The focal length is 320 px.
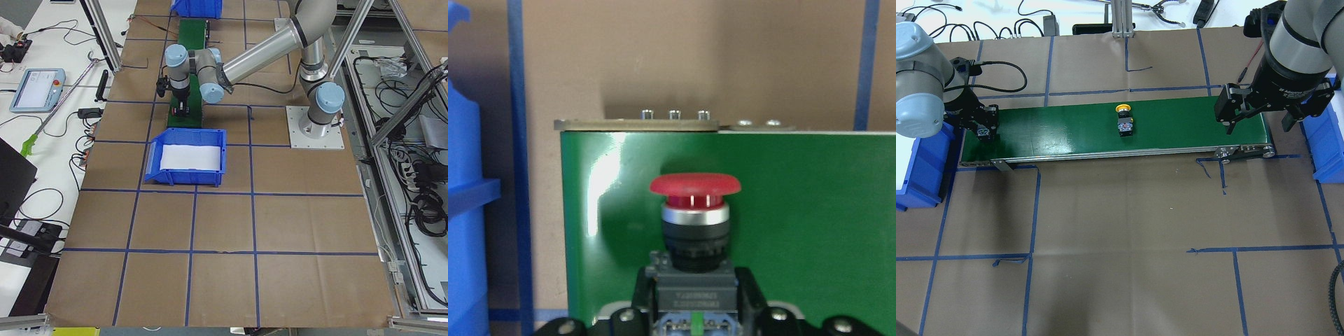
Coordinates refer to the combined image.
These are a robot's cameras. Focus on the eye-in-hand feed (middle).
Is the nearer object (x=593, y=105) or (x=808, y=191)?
(x=808, y=191)

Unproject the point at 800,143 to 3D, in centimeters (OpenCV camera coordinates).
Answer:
(6.3, -1.3, 16.1)

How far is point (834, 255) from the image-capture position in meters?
0.17

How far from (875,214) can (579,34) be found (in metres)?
0.21

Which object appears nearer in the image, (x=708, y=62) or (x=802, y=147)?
(x=802, y=147)

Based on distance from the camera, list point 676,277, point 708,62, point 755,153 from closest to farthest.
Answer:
point 676,277 → point 755,153 → point 708,62

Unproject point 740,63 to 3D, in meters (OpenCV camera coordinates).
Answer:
(0.045, -0.072, 0.222)

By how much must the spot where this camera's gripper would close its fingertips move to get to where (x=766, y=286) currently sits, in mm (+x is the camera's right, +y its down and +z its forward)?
(36, 4, 10)

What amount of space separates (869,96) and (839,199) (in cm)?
10.5

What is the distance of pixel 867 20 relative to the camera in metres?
0.22

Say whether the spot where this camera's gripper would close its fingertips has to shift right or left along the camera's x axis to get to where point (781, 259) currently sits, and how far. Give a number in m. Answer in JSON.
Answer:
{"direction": "right", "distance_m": 0.043}

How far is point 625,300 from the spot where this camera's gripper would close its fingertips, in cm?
4.0

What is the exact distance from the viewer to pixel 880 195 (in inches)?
6.54

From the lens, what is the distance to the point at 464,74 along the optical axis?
21.8 centimetres

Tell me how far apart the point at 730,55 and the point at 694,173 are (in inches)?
4.26

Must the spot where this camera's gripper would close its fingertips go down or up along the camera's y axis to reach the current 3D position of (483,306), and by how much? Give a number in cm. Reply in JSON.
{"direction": "down", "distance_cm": 4.0}

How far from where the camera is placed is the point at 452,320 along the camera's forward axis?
19.3cm

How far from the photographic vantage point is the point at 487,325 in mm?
237

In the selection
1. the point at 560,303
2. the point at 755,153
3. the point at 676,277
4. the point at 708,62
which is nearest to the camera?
the point at 676,277

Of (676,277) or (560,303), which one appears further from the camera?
(560,303)

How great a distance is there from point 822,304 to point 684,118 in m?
0.14

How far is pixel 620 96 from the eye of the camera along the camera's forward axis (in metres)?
0.22

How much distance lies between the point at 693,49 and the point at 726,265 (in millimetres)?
146

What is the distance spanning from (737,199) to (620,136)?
0.07 metres

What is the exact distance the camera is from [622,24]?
21.6cm

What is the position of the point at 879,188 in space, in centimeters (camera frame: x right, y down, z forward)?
(10.5, 1.0, 16.5)

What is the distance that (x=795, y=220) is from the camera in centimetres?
16.6
